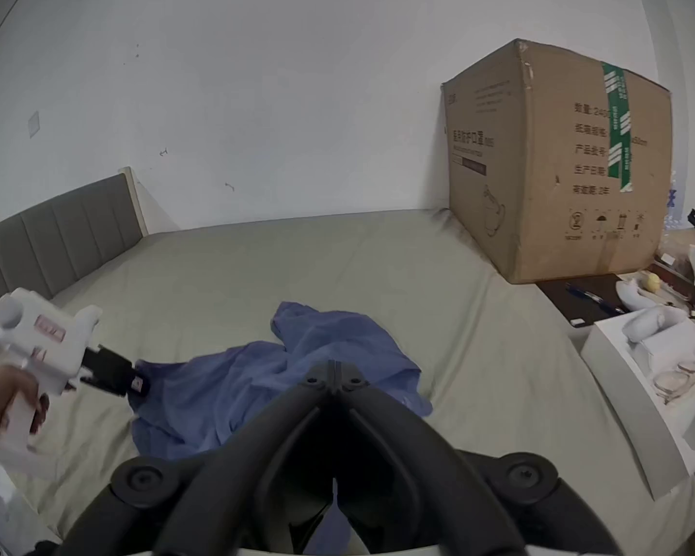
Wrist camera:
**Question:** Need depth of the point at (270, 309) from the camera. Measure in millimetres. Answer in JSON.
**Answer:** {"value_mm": 537}

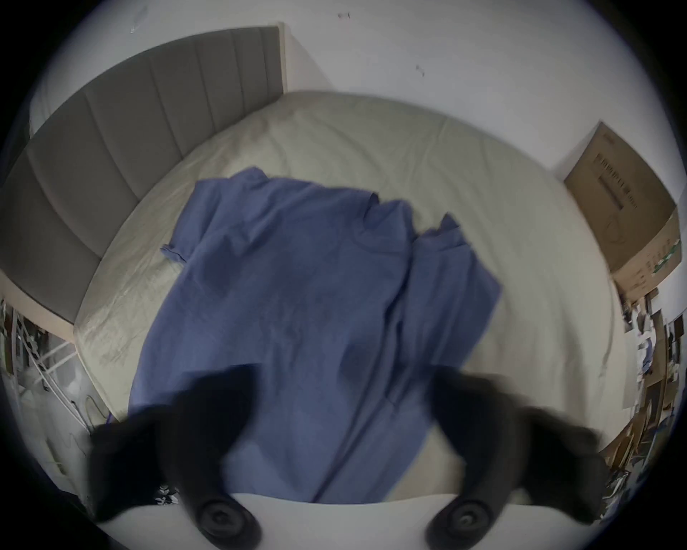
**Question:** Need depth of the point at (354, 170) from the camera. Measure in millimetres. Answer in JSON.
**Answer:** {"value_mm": 278}

